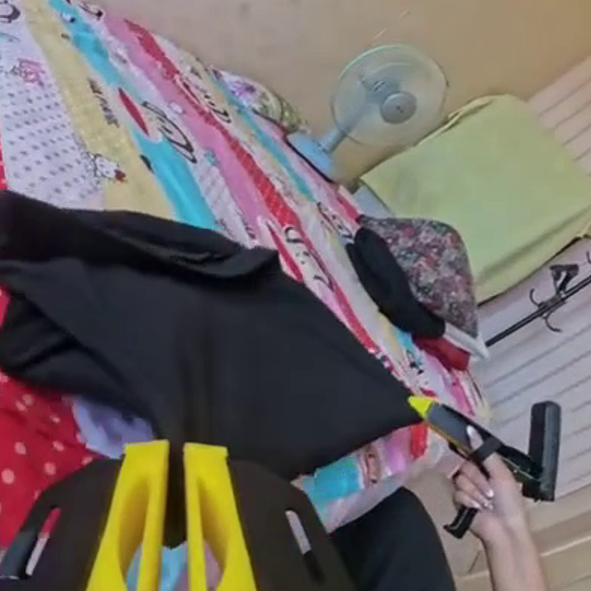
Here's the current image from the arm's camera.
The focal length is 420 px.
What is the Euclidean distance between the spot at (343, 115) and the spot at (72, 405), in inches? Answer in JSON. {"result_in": 67.8}
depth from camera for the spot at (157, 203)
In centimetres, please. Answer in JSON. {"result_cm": 53.2}
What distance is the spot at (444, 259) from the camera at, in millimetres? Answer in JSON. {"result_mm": 1136}
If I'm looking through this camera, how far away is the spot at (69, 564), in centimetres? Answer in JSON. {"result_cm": 6.1}
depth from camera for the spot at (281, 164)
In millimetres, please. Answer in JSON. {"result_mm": 1311}
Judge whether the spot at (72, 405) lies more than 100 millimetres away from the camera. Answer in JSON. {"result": true}
